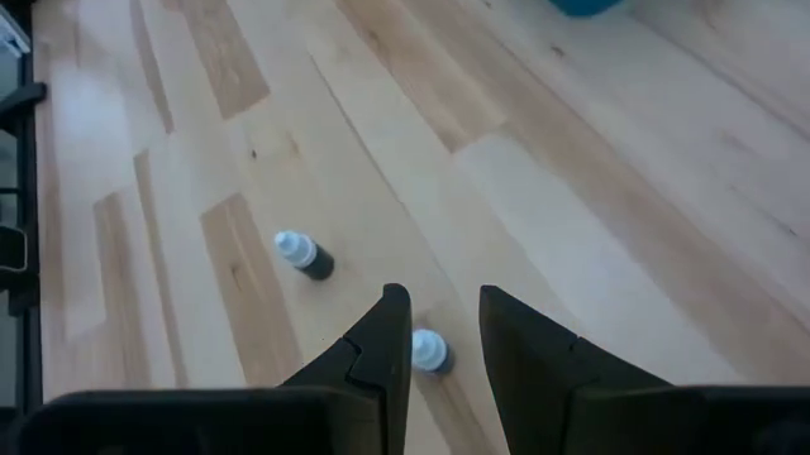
The bottle at pixel (301, 252) has a depth from the camera of 225 mm.
The bottle at pixel (301, 252) has a width of 18 mm.
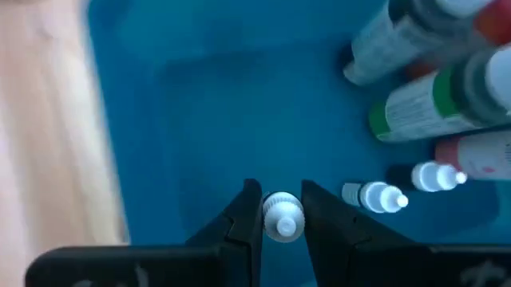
The white-capped dropper bottle at pixel (377, 196) has a depth from the camera of 141 mm.
The white-capped dropper bottle at pixel (377, 196) has a width of 17 mm.
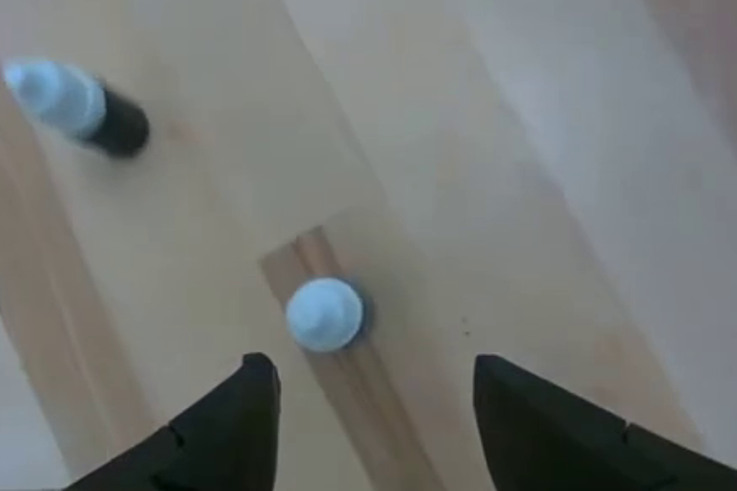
The bottle at pixel (61, 97) has a depth from the camera of 140 mm.
